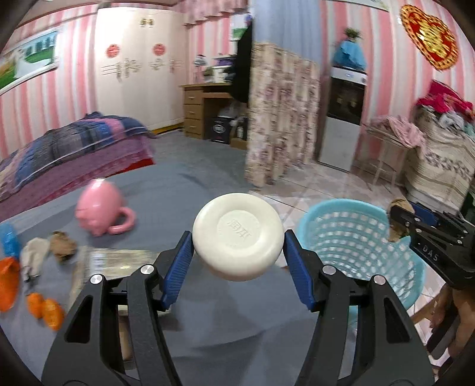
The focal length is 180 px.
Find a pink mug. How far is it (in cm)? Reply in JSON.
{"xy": [102, 207], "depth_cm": 22.1}
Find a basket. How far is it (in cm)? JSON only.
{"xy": [351, 232], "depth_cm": 33.6}
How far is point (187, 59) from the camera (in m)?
2.428
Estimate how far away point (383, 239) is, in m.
0.280
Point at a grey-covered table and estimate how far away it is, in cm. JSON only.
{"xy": [208, 311], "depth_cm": 15.8}
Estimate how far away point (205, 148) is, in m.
2.009
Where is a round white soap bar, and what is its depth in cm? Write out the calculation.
Location: (238, 236)
Edge pixels: (209, 201), (268, 268)
Span in the image = sqrt((268 - 209)^2 + (268 - 201)^2) = 89 px
True span ≈ 5.7 cm
Distance = focal length * true span / span in the image = 180 * 5.7 / 89 = 11.5 cm
